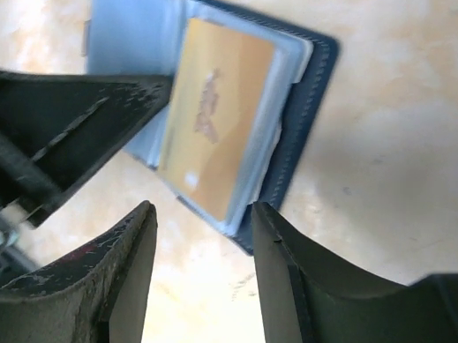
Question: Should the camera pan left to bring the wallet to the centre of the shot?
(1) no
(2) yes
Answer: 2

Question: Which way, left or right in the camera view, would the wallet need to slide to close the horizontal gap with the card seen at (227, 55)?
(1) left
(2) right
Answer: 2

